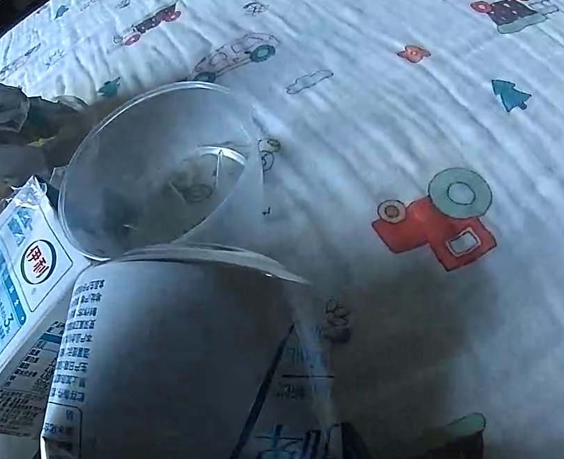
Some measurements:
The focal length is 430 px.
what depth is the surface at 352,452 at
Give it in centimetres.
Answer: 9.3 centimetres
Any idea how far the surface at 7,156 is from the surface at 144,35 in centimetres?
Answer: 13.1 centimetres
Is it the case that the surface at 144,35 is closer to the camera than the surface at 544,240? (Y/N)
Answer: N
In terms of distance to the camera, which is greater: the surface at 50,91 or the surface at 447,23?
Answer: the surface at 50,91
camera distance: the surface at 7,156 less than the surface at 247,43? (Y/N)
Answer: Y
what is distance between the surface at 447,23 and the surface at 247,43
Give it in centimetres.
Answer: 10.1 centimetres
